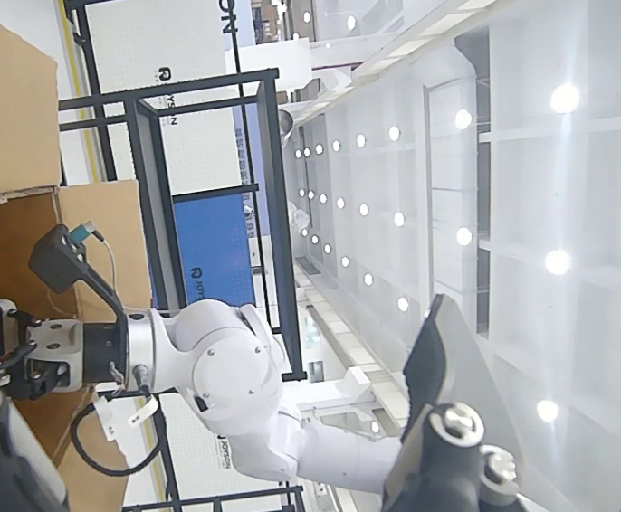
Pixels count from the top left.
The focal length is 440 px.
Which is the more distant of the point at (377, 88) and the point at (498, 270)? Format: JSON
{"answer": "point at (377, 88)"}
How far apart are the point at (377, 88) and the point at (498, 270) in real space, point to point? (Unit: feet) Format: JSON
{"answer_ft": 10.9}
Farther one, the point at (348, 71) or the point at (224, 232)? Format: JSON
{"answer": "point at (348, 71)"}
